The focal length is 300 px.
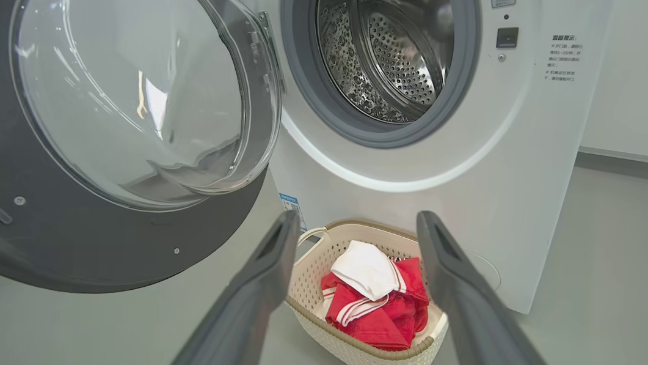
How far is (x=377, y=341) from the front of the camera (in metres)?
0.44

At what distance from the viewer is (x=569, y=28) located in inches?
11.79

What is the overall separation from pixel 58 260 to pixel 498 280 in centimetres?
61.0

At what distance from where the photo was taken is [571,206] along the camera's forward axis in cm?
74.6

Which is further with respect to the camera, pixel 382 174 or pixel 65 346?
pixel 65 346

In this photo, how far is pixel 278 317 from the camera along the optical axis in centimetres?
62.3

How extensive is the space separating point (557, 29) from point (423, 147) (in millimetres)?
224

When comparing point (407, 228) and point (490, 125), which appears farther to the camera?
point (407, 228)

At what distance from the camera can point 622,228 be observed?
643 mm

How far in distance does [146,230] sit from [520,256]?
54.0cm

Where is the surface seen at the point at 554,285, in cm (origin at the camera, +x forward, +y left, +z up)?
(55.7, -47.5, -21.1)

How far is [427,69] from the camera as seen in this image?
80.0 centimetres

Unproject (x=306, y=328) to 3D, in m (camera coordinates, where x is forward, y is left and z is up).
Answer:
(0.492, 0.030, -0.249)

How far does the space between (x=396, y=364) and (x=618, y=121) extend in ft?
3.03

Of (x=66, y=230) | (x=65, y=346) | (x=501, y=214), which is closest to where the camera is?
(x=66, y=230)

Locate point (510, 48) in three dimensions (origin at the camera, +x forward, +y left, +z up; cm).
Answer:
(35.4, -22.2, 15.9)

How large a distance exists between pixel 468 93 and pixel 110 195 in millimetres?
454

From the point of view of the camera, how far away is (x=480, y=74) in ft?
1.28

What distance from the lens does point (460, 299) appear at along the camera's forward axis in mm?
73

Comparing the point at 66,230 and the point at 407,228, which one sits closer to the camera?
the point at 66,230

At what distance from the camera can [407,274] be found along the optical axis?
0.53 m

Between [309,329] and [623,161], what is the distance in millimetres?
1108

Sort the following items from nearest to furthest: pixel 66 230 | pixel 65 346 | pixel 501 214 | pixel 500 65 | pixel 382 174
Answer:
pixel 66 230 < pixel 500 65 < pixel 501 214 < pixel 382 174 < pixel 65 346
